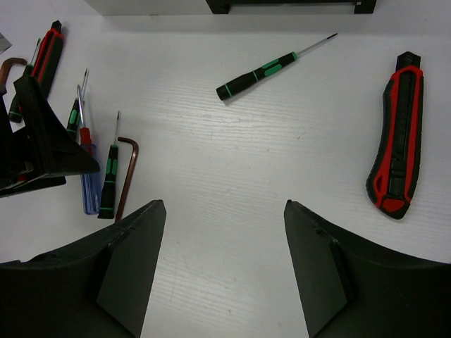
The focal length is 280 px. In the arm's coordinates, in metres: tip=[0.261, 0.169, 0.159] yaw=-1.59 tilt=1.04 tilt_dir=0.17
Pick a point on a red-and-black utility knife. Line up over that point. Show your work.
Red-and-black utility knife: pixel (398, 136)
Spot straight below the gripper: (271, 209)
Error right in the image ≈ 0.123 m
Error up in the image ≈ 0.065 m
Image right, in the arm's axes = (cos(yaw), sin(yaw)) = (cos(-1.59), sin(-1.59)) = (-0.019, -1.000)
Image up, in the arm's axes = (-sin(yaw), cos(yaw)) = (1.000, -0.019)
Move = error right * image right + error up * image up = 0.123 * (-0.019, -1.000) + 0.065 * (1.000, -0.019) = (0.063, -0.124) m
New position = tip + move = (0.261, 0.169) + (0.063, -0.124) = (0.324, 0.045) m
Length of the move = sqrt(0.063^2 + (-0.124)^2) = 0.139 m
Lined up already (within 0.02 m)? 0.139 >= 0.02, so no
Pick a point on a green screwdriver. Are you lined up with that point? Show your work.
Green screwdriver: pixel (257, 74)
Spot straight below the gripper: (271, 209)
Error right in the image ≈ -0.009 m
Error up in the image ≈ 0.151 m
Image right, in the arm's axes = (cos(yaw), sin(yaw)) = (cos(-1.59), sin(-1.59)) = (-0.019, -1.000)
Image up, in the arm's axes = (-sin(yaw), cos(yaw)) = (1.000, -0.019)
Move = error right * image right + error up * image up = -0.009 * (-0.019, -1.000) + 0.151 * (1.000, -0.019) = (0.151, 0.006) m
New position = tip + move = (0.261, 0.169) + (0.151, 0.006) = (0.412, 0.175) m
Length of the move = sqrt(0.151^2 + 0.006^2) = 0.151 m
Lined up (within 0.02 m)? 0.151 >= 0.02, so no
